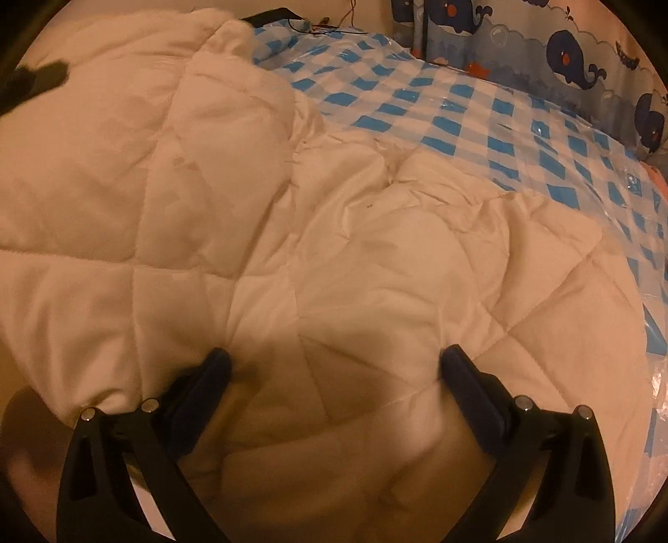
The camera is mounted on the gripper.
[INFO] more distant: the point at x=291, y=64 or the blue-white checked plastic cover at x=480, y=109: The point at x=291, y=64.
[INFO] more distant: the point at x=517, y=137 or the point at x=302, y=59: The point at x=302, y=59.
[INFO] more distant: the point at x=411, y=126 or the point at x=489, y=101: The point at x=489, y=101.
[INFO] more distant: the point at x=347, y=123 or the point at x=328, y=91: The point at x=328, y=91.
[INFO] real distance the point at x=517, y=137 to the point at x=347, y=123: 36 centimetres.
